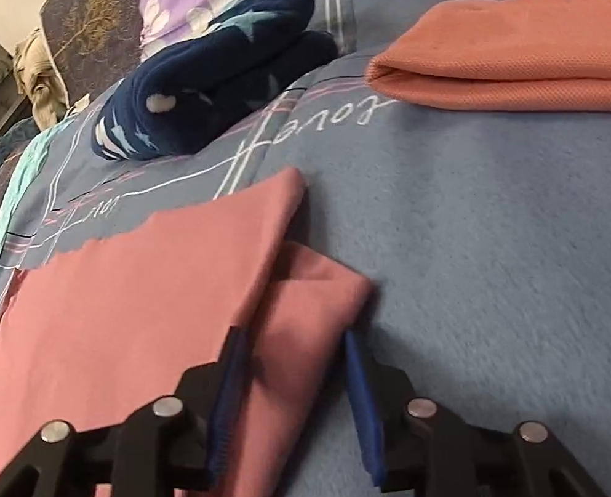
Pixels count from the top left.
- point (386,390) depth value (centimeters): 9.0
- true distance point (386,390) to point (456,382) (centimeters): 2.5
- point (395,293) distance from lens (centimeters): 12.6
